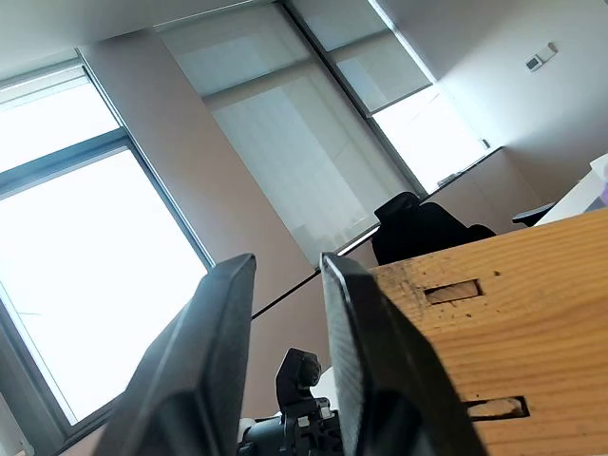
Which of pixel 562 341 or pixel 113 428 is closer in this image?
pixel 113 428

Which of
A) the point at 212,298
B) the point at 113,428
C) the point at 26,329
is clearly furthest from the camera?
the point at 26,329

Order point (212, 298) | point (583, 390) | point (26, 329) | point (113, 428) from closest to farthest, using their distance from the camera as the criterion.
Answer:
point (113, 428)
point (212, 298)
point (583, 390)
point (26, 329)

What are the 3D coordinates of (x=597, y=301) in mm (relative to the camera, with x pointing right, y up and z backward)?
(106, -20, -101)

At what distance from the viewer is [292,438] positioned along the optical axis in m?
0.235

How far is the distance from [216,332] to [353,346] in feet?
0.100

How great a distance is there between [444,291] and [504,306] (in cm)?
2.1

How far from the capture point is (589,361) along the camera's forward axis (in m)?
0.099

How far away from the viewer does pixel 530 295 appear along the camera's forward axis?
11.0 cm

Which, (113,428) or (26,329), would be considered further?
(26,329)

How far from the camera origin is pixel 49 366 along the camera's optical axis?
1.363 metres

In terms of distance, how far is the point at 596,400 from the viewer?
0.315ft

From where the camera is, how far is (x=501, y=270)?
116mm

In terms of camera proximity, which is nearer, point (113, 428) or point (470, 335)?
point (113, 428)

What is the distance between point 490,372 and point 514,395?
0.010 metres

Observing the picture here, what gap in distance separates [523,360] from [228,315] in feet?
0.362

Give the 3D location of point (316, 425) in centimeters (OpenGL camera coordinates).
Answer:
(1.5, -15.1, -24.1)

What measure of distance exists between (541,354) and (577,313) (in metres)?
0.019

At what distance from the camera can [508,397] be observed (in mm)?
107

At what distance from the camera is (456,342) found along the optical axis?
0.116 metres

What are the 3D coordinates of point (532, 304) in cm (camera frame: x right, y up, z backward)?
(8.8, -2.3, -10.9)

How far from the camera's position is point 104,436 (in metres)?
0.049
